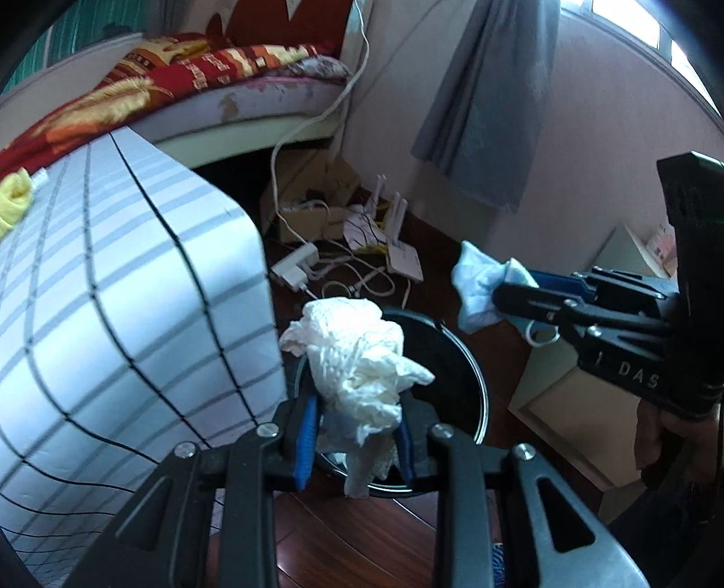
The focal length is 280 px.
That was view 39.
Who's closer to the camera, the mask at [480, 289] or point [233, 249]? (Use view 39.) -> Point [233, 249]
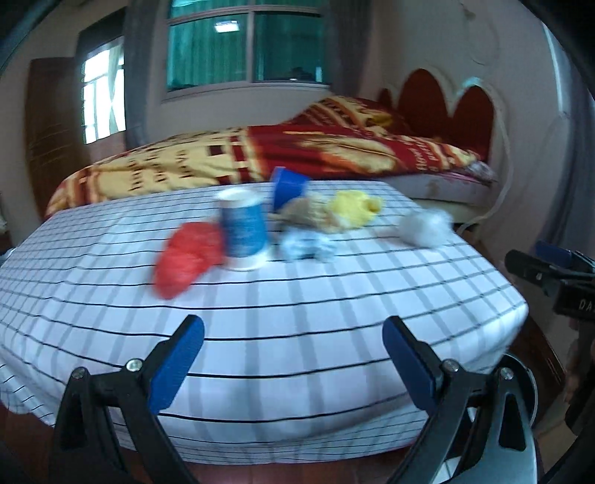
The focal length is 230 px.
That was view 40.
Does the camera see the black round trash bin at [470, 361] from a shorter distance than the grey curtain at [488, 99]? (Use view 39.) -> Yes
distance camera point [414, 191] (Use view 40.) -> 70.5 centimeters
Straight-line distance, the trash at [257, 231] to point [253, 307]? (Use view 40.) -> 8.4 centimeters
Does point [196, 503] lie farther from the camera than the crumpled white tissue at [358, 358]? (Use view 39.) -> No
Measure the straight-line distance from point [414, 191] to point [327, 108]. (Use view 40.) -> 114.5 centimeters
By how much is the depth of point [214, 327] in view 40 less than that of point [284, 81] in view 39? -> 38.7 centimeters
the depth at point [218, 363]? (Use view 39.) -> 14.5 centimeters
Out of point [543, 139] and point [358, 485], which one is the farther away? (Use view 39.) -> Point [543, 139]
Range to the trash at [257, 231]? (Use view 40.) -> 25.1 centimeters
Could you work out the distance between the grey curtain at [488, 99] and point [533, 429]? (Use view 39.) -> 76.7 centimeters
